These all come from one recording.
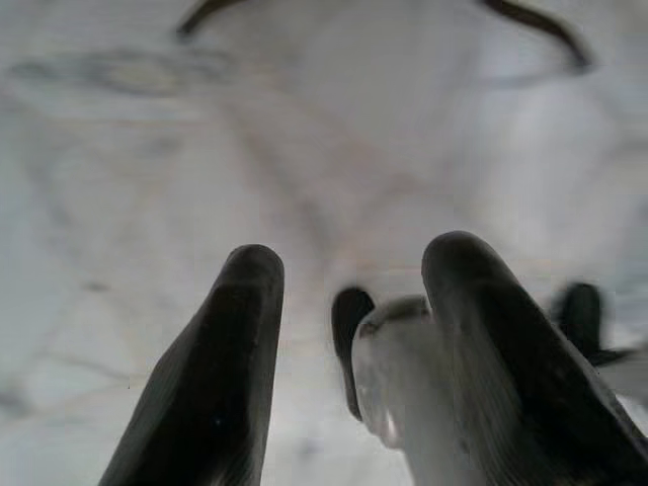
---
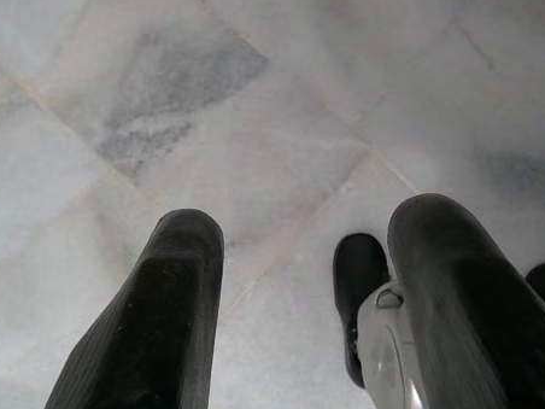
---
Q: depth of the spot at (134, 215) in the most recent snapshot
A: 66.9 centimeters
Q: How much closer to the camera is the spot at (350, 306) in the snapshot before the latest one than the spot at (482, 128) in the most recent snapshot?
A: 8.2 centimeters
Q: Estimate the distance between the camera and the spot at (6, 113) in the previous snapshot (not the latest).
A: 69.5 centimeters
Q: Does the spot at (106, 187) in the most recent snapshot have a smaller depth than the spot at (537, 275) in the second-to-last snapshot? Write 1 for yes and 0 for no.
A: 0
